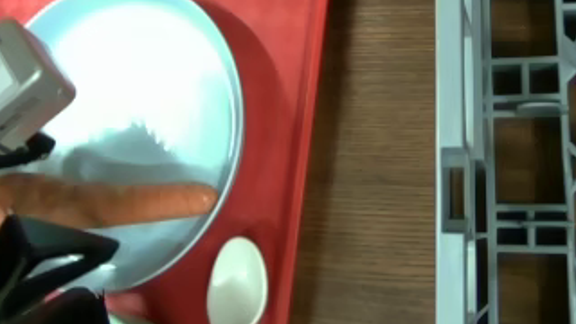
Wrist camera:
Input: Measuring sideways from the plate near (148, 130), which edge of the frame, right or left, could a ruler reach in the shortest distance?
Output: left
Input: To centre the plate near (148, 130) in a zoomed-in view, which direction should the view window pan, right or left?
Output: left
